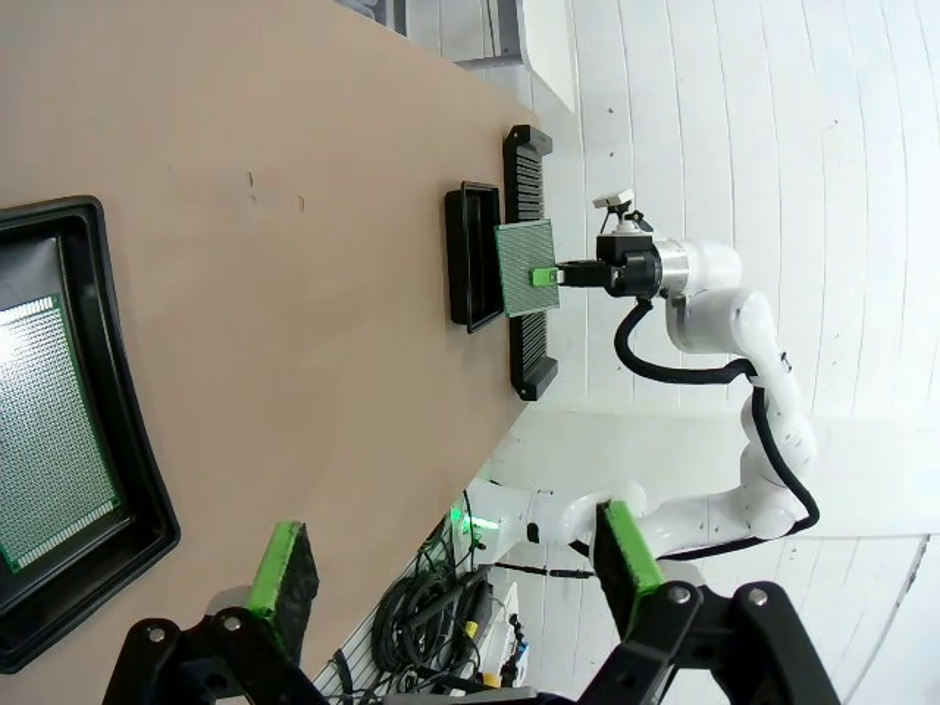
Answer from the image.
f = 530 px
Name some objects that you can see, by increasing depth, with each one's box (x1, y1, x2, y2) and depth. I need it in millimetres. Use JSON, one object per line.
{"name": "black plastic tray", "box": [0, 197, 179, 673], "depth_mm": 201}
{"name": "black plastic tray", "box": [445, 182, 504, 333], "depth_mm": 700}
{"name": "black slotted rack", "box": [504, 125, 558, 401], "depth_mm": 854}

